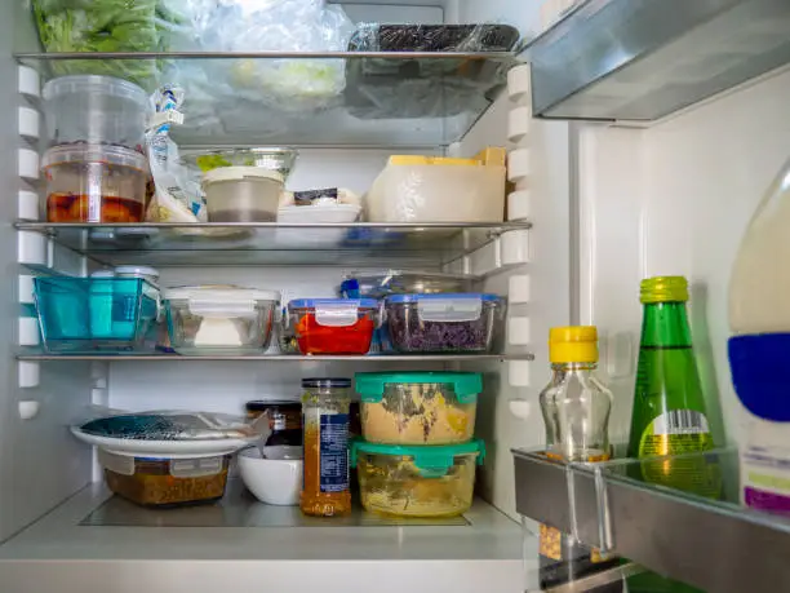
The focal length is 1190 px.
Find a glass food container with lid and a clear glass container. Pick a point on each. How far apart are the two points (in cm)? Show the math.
Glass food container with lid: at (417, 477), depth ≈ 125.2 cm
Clear glass container: at (325, 447), depth ≈ 125.6 cm
Gap in the image plane ≈ 10.2 cm
Depth gap = 125.6 - 125.2 = 0.4 cm
Straight-line distance = √(gap in the image plane² + depth gap²) = √(10.2² + 0.4²) = 10.2 cm
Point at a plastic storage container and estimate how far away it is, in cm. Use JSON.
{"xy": [439, 189], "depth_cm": 126.6}
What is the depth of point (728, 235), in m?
0.929
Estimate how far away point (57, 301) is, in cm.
123.9
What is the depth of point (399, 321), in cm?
126.4
